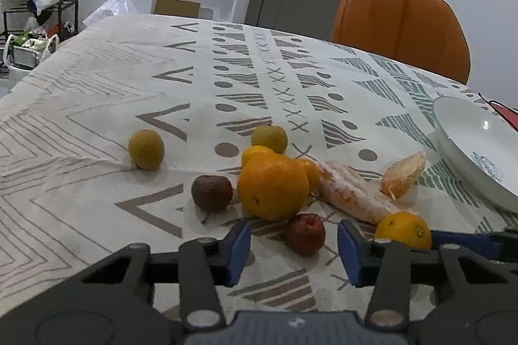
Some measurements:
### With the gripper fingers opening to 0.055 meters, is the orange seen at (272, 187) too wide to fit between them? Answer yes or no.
no

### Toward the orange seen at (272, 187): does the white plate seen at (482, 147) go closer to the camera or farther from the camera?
closer

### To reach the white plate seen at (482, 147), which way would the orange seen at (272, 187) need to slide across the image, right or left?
right

